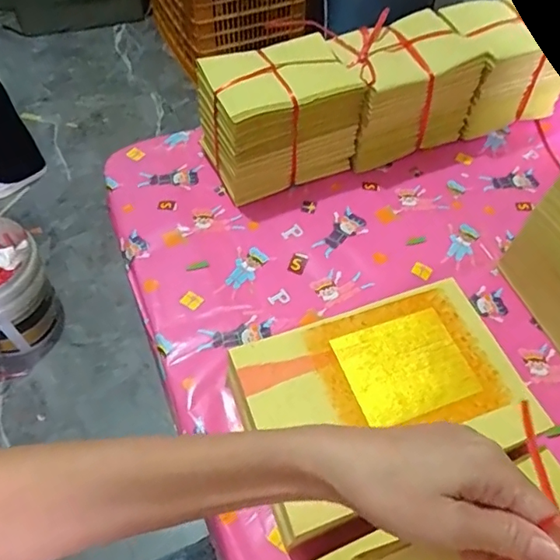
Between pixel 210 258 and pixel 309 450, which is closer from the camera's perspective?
pixel 309 450

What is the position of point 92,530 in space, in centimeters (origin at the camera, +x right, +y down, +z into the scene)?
(-10.3, 13.6, 29.3)

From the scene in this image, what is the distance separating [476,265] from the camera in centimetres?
60.3

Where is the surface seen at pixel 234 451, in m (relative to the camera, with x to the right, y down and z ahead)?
(-0.024, 0.092, 0.285)

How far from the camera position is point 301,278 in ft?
1.923

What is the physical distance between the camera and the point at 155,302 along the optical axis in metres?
0.566

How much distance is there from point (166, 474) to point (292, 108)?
0.412m

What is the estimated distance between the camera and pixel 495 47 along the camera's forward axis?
0.637 meters

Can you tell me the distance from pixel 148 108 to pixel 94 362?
961 millimetres

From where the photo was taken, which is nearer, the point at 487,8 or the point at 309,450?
the point at 309,450

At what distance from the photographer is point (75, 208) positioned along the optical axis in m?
1.643

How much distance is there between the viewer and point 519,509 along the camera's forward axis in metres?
0.264

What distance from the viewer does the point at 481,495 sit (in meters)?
0.263

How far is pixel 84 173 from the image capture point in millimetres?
1710

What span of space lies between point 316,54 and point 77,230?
1.162 m

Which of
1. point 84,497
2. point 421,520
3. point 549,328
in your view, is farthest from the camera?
point 549,328

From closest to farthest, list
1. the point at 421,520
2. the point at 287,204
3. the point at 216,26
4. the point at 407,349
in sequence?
the point at 421,520, the point at 407,349, the point at 287,204, the point at 216,26

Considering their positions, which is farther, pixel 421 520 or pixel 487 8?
pixel 487 8

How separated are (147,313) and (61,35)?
1952 mm

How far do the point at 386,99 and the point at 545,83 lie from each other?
26.4cm

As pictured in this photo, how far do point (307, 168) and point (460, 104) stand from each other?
0.216 m

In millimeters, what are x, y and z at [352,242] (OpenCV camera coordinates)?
(85, -45, 616)

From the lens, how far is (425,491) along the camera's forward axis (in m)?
0.257
